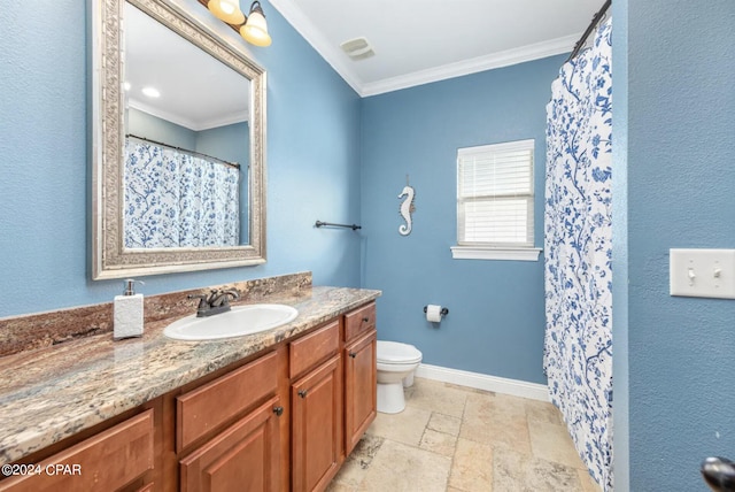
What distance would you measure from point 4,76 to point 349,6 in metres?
1.73

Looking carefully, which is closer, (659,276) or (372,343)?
(659,276)

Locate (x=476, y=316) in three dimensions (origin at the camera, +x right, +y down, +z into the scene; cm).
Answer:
(90, 59, 246)

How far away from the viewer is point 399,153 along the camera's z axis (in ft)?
8.95

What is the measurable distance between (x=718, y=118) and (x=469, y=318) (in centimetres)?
199

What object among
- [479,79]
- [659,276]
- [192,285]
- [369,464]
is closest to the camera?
[659,276]

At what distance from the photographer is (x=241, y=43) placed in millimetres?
1556

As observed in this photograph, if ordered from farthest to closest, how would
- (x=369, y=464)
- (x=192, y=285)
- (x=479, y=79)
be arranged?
(x=479, y=79) > (x=369, y=464) > (x=192, y=285)

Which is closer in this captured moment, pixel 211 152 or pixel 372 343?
pixel 211 152

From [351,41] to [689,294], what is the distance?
7.79 ft

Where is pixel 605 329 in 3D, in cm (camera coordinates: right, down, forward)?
(93, 33, 116)

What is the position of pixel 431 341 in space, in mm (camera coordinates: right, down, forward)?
(563, 847, 2611)

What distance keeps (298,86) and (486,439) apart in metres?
2.54

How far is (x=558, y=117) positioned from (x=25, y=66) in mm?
2260

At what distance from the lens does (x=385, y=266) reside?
279cm

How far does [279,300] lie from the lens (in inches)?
61.7

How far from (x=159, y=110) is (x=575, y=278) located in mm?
2029

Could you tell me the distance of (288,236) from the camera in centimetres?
190

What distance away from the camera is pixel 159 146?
3.97 feet

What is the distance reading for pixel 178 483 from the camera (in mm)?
725

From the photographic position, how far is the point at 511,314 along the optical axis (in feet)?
7.68

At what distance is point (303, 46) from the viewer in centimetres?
203

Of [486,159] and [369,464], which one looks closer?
[369,464]
